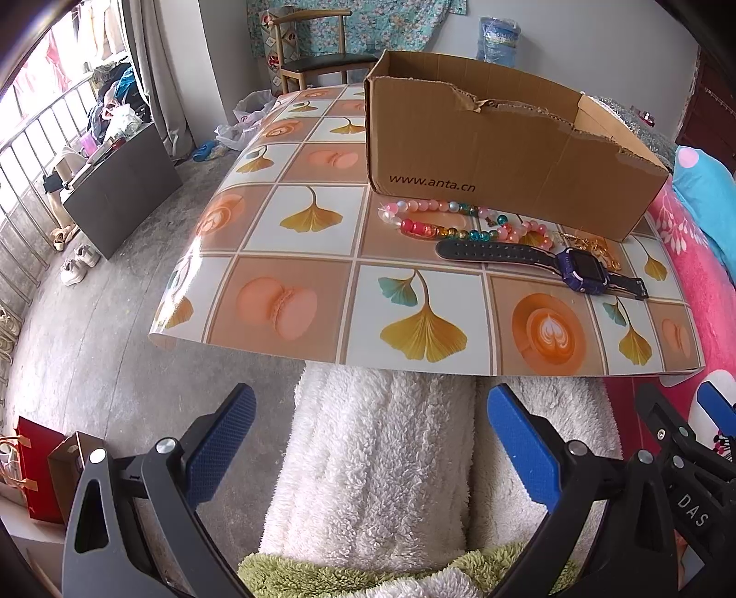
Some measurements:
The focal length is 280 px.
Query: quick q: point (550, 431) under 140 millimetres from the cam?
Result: yes
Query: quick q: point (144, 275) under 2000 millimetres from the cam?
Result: yes
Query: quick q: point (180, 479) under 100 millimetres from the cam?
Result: yes
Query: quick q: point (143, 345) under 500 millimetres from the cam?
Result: no
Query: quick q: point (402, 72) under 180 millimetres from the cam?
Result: no
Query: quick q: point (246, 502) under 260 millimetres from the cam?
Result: no
